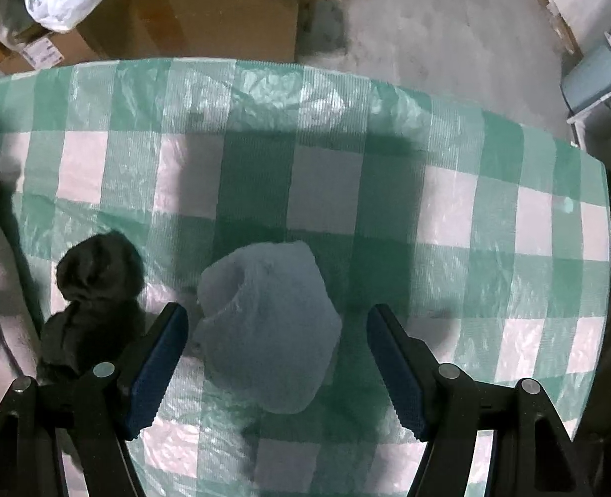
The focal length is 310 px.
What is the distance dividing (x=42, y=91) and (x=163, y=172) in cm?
9.7

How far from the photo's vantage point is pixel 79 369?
0.09 meters

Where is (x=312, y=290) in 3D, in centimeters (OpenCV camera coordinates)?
(0.2, 1.5, 10.7)

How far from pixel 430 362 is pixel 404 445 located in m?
0.09

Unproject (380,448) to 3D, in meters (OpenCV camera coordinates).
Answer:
(0.041, 0.103, 0.131)

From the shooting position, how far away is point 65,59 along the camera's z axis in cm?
37.7

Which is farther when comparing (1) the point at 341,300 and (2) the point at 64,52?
(2) the point at 64,52

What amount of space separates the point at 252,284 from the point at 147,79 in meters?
0.10

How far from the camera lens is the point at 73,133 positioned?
11.4 cm

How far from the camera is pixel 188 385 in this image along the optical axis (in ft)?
0.42

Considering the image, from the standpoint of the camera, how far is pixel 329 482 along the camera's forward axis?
0.422ft

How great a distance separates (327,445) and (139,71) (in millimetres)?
202

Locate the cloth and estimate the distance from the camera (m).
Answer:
(390, 188), 0.130 m

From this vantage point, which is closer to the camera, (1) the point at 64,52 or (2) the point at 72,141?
(2) the point at 72,141

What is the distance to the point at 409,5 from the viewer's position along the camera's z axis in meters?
0.59

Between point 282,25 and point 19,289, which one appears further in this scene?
point 282,25

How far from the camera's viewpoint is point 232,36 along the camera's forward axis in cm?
34.0

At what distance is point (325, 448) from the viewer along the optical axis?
0.427 feet
